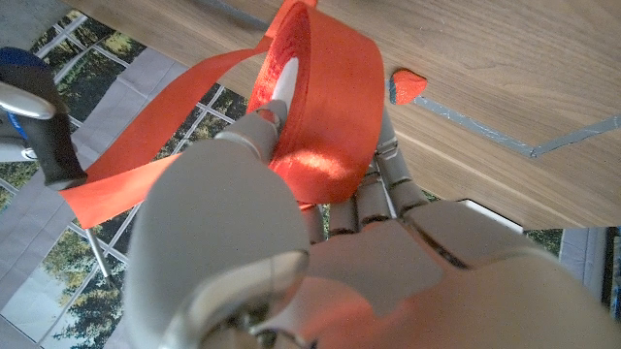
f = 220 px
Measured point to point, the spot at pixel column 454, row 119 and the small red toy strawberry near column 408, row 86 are 10.9 cm apart.
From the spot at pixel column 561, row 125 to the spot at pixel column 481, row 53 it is 14.4 cm.
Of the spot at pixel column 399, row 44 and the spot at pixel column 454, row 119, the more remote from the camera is the spot at pixel column 454, row 119.
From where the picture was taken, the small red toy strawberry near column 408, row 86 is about 30.5 cm away.
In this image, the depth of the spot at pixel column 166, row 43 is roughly 57.9 cm.
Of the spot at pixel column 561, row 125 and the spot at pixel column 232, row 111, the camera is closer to the spot at pixel column 561, row 125.
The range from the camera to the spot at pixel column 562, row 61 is 22.3 cm.
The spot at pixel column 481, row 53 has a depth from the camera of 25.1 cm.
